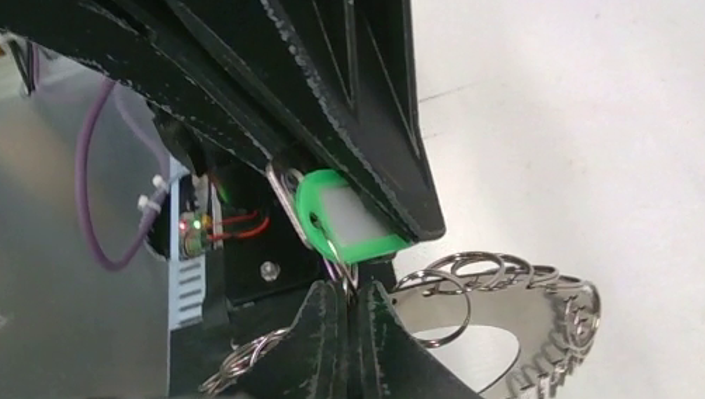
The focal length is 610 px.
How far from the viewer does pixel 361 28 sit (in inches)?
6.27

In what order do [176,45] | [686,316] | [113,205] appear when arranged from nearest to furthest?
[176,45] → [686,316] → [113,205]

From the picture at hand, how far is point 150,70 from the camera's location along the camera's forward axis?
13.3cm

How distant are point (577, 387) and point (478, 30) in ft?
1.068

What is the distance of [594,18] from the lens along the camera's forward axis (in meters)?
0.508

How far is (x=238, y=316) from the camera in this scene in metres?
0.418

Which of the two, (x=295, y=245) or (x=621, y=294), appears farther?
(x=295, y=245)

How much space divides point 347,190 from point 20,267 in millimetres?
463

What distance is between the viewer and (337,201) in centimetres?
14.0

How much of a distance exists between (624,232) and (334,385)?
13.67 inches

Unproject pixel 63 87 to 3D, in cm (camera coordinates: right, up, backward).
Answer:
(-31.0, 12.0, -65.5)

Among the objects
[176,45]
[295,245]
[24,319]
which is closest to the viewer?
[176,45]

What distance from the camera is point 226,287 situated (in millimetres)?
430

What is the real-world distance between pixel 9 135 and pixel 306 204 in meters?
0.603

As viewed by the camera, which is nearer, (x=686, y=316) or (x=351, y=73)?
(x=351, y=73)

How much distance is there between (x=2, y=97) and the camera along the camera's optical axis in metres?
0.677

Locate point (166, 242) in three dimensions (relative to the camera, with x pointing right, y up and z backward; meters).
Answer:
(-0.148, -0.034, -0.482)

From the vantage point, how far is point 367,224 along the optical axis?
142 millimetres

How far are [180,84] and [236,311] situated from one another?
307mm

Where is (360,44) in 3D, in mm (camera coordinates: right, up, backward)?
(2, 39, -156)

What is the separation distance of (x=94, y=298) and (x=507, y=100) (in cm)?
35.6

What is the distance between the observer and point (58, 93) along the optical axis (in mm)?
652

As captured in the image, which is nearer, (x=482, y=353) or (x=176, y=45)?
(x=176, y=45)
